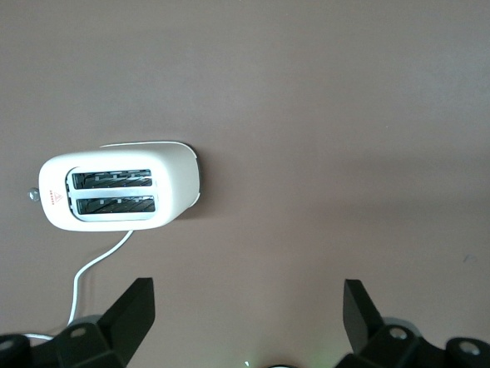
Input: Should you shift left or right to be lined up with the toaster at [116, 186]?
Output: left
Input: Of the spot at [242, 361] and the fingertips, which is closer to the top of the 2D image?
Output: the fingertips
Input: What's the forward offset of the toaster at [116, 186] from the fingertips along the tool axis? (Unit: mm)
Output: approx. 368 mm
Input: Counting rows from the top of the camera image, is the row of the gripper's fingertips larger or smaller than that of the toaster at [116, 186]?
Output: larger
